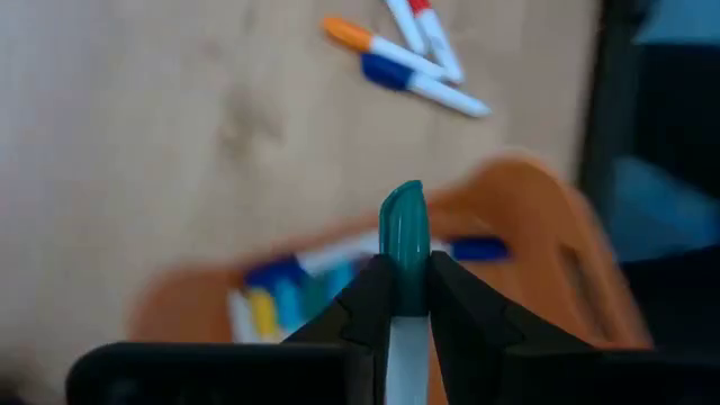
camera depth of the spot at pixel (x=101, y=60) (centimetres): 26.4
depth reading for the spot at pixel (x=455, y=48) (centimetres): 25.2
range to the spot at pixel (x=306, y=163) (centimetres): 24.7
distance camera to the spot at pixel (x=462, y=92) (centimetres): 24.2
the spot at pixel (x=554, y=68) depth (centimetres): 24.6
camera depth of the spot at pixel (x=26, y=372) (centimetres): 24.1
